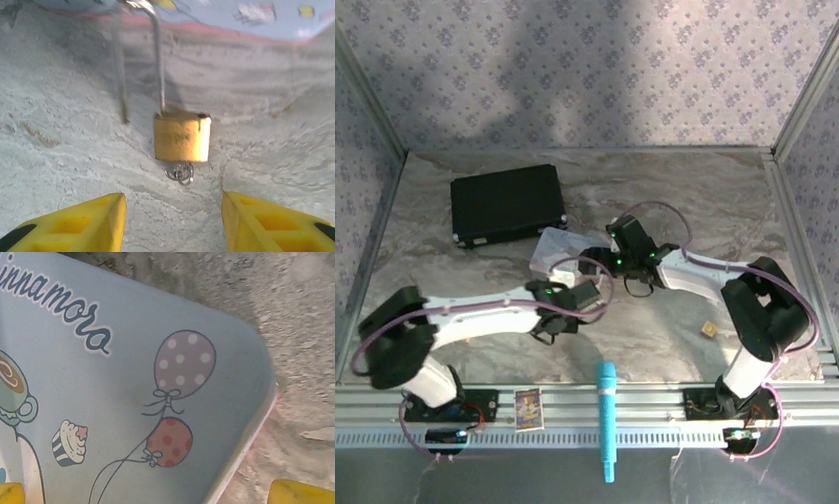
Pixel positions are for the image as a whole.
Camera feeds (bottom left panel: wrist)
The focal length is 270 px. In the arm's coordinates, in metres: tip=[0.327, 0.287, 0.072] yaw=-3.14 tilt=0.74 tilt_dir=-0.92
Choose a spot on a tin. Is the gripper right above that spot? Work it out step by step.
Tin: pixel (97, 399)
Where the gripper would land: (148, 494)
Error right in the picture ~ -0.008 m
Error up in the picture ~ 0.032 m
Picture right, in the arm's axes = (cos(yaw), sin(yaw)) = (cos(-3.14), sin(-3.14)) = (-1.000, -0.002)
Picture up, in the arm's axes = (-sin(yaw), cos(yaw)) = (0.002, -1.000)
Move = error right * picture right + error up * picture up = -0.008 * (-1.000, -0.002) + 0.032 * (0.002, -1.000) = (0.008, -0.032) m
New position = tip + move = (0.327, 0.287) + (0.008, -0.032) = (0.335, 0.255) m
Distance to move = sqrt(0.008**2 + (-0.032)**2) = 0.033 m
Lined up (within 0.02 m)? 0.033 >= 0.02, so no
